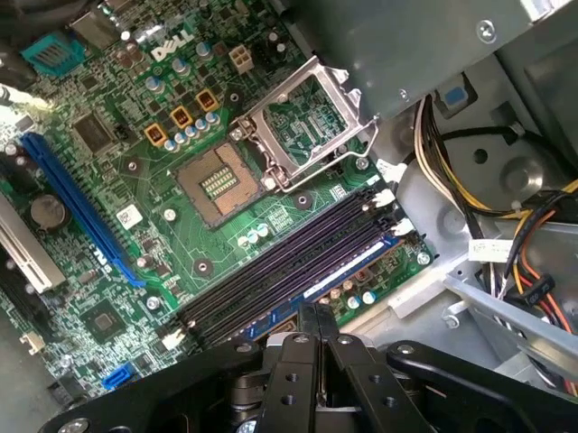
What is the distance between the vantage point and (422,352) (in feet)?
0.362

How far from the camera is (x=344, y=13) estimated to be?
16.0 centimetres

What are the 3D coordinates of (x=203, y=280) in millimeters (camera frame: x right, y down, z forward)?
(-54, 37, 225)

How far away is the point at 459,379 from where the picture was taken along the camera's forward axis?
0.309 feet

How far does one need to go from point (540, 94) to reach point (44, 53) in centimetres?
29.0

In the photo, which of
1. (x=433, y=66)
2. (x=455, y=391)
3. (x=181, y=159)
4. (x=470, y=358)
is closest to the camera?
(x=455, y=391)

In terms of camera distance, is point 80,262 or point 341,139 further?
point 80,262

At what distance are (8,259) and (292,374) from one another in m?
0.204

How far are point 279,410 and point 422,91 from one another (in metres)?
0.124

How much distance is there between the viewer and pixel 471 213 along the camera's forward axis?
0.733 feet

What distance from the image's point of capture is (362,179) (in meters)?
0.223

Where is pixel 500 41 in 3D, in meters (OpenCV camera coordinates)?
(0.054, -0.046, 0.091)

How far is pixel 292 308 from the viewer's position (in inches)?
7.95

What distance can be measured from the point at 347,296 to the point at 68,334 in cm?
17.9

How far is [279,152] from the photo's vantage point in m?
0.211

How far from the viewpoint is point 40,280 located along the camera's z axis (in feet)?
0.675

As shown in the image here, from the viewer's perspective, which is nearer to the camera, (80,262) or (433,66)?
(433,66)
